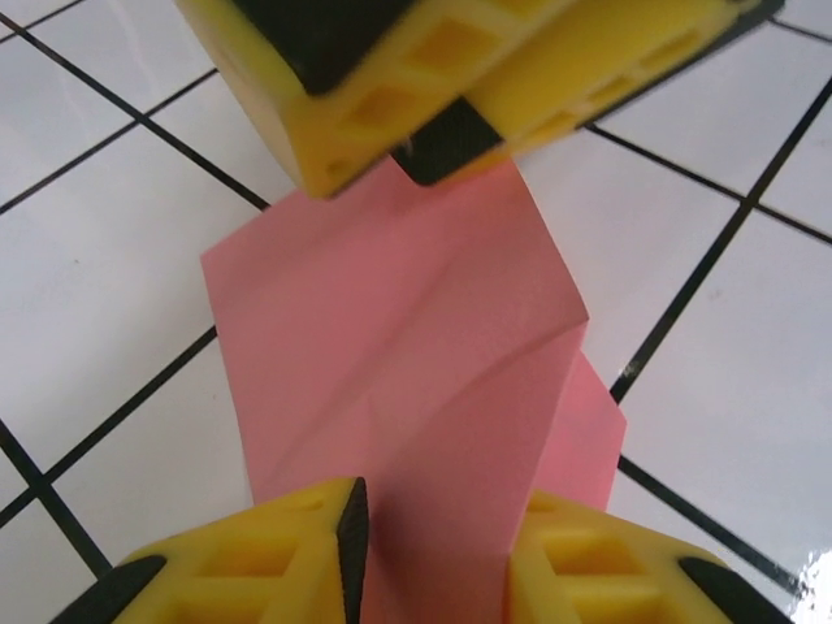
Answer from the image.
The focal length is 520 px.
What's the z-distance of the paper near <330, 325> from the camera? Use cm.
=> That's 14.4 cm.
How far do I shift left or right to line up with the white tile near <105, 299>? Use cm.
=> My estimate is 9.8 cm left.
alignment move for the paper near <330, 325>? Use cm.
=> Roughly 2.5 cm left and 0.6 cm up.
How far to go forward till I'm level with the white tile near <105, 299>? Use cm.
=> Looks like 7.6 cm.
in gripper frame, up/down to the white tile near <105, 299>? Use cm.
=> Move 0.6 cm up.
